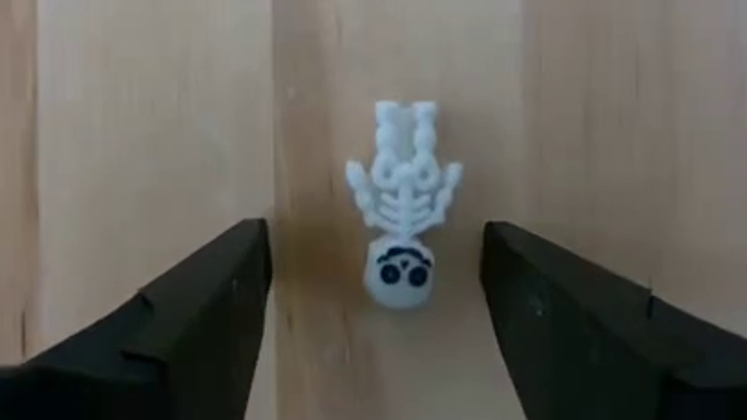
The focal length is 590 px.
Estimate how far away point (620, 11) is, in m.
0.108
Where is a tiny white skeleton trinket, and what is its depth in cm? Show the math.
Position in the image: (402, 210)
Endpoints: (370, 295), (422, 101)
Apparent span = √((422 - 370)² + (295 - 101)²) = 201 px
Physical span ≈ 3.4 cm
Depth = focal length · physical span / apparent span = 590 · 3.4 / 201 = 10.0 cm
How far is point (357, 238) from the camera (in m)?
0.108
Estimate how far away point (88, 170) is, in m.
0.108
